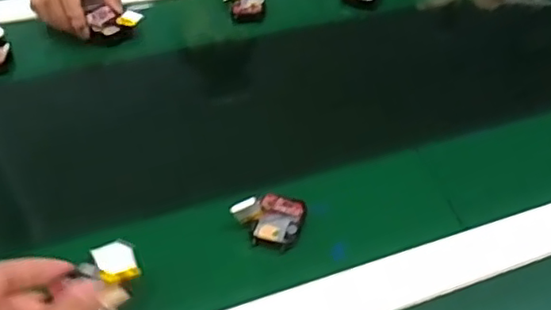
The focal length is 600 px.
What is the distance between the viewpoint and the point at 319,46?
1624 mm

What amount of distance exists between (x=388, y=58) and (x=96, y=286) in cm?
135.0

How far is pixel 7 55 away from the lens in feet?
2.02

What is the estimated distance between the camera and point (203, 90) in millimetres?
1295

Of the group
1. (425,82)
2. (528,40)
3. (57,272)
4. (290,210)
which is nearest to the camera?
(57,272)

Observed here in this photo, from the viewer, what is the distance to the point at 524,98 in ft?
5.12

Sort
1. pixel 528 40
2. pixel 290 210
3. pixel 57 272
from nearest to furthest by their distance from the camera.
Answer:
pixel 57 272 < pixel 290 210 < pixel 528 40

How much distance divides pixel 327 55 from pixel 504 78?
48.8cm

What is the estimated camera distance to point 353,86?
1.66m

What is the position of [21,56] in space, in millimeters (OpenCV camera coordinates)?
(-251, -100, 634)

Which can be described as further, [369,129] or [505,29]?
[369,129]

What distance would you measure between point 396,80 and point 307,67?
25.5 cm

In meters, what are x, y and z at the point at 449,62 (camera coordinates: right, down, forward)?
(0.480, -0.254, 1.585)

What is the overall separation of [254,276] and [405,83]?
4.274ft

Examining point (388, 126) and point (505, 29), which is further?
point (388, 126)

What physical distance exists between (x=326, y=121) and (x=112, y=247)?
130.5 cm

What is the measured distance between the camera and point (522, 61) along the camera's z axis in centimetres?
152.6

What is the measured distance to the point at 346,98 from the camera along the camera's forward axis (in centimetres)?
167.6

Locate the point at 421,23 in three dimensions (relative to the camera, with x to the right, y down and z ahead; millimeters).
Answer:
(396, -356, 1565)

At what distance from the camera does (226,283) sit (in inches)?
16.76

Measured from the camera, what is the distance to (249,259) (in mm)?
448

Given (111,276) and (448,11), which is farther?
(448,11)

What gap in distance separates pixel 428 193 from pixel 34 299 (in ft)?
0.96
